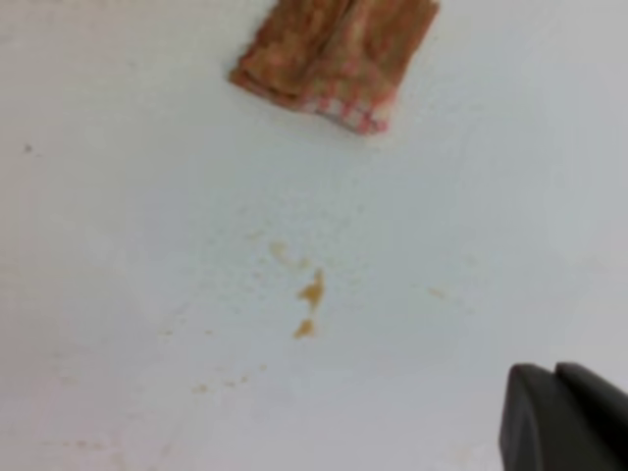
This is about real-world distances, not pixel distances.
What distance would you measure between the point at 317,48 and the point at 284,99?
1.32 inches

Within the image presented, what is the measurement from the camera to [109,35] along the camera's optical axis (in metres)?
0.32

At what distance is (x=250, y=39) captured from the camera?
1.059 feet

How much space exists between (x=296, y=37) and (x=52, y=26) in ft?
0.42

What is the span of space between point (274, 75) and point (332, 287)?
117mm

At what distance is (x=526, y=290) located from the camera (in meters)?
0.32

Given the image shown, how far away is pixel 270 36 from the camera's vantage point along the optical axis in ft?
1.06

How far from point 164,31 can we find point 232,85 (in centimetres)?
4.6

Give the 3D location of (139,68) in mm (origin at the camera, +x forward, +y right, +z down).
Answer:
(317, -86, -98)

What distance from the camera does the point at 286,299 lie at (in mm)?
309

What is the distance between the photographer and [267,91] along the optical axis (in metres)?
0.32

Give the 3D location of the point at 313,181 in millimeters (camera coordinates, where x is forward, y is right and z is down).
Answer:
(318, 5, -38)

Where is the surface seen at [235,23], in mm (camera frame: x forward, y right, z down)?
(324, -37, -124)

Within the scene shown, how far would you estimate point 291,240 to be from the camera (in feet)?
1.03

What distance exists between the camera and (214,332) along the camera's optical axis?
1.000 feet

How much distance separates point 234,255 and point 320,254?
0.04m

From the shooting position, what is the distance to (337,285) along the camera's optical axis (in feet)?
1.02
